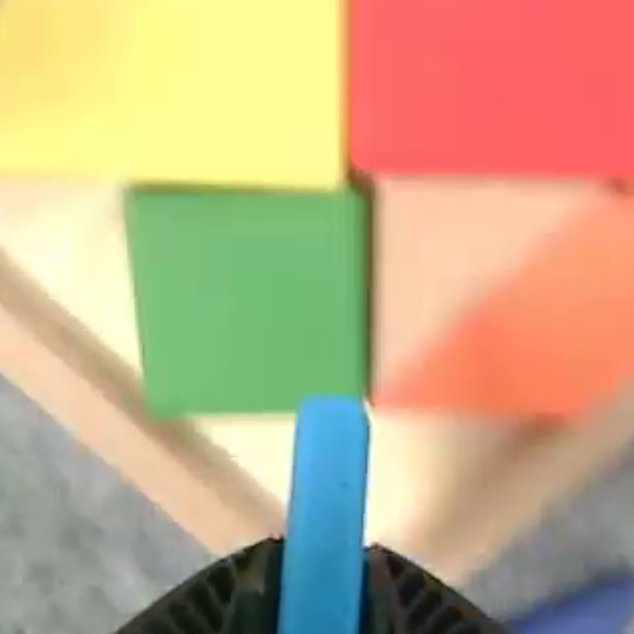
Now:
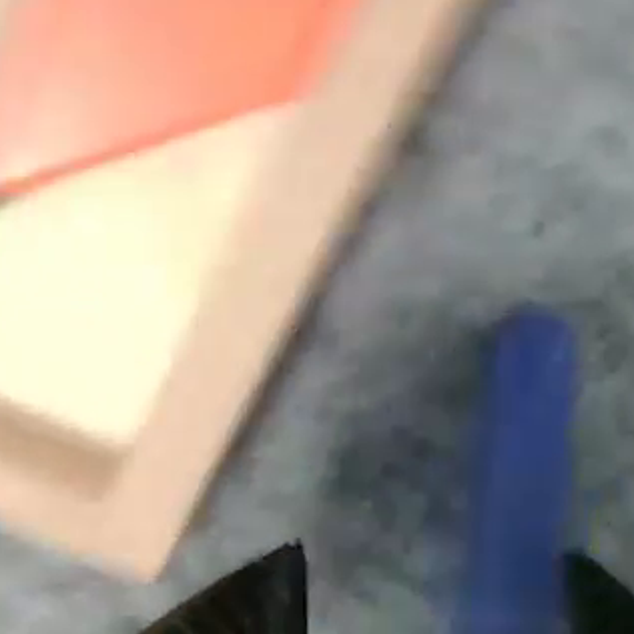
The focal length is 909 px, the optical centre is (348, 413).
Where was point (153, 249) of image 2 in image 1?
[449, 459]
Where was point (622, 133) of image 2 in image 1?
out of view
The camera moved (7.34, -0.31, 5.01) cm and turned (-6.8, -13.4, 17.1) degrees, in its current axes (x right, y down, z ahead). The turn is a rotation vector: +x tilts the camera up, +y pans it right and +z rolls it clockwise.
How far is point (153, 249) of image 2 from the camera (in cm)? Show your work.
Match in image 1: (449, 459)
Lens distortion: small
Corrected for the turn = (449, 459) rotated by (6.8, 13.4, -17.1) degrees = (665, 285)
Parallax in x = 665 - 153 = 512 px
Pixels from centre = 665 - 348 = 317 px
Depth = (focal length * move right - pixels from centre * move ahead) / parallax = (909 * 7.34 - 317 * 5.01) / 512 = (6672.06 - 1588.17) / 512 = 5083.89 / 512 = 9.9 cm
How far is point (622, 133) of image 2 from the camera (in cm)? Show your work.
Match in image 1: out of view, so can't triangulate
Depth ≈ 9.3 cm
